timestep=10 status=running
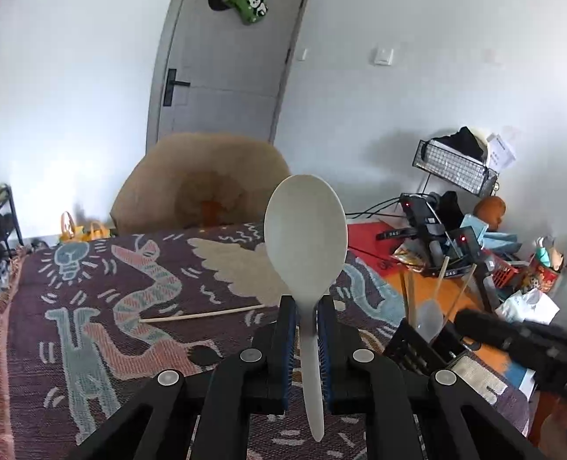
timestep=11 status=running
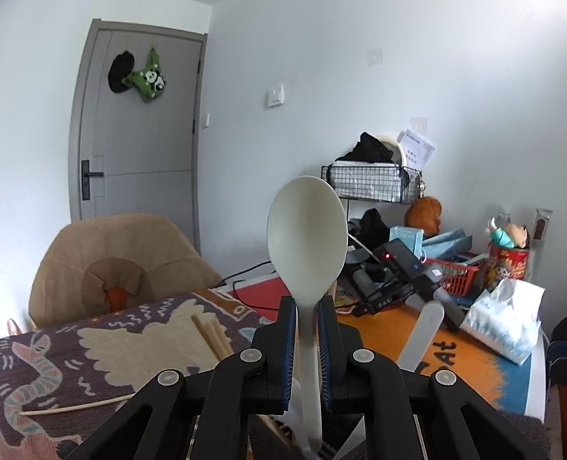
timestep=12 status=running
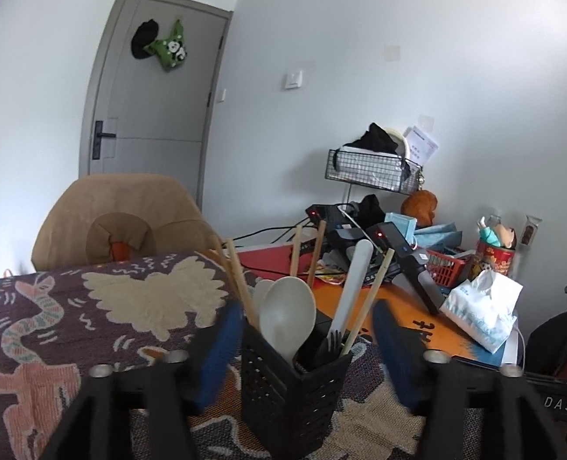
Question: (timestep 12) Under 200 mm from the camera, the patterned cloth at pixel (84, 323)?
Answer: no

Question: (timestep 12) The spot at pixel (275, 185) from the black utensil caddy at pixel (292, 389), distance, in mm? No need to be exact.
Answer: 1113 mm

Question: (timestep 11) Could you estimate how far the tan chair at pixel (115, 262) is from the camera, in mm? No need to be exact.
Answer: 601 mm

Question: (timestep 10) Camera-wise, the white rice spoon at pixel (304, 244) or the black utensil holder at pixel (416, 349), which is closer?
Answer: the white rice spoon

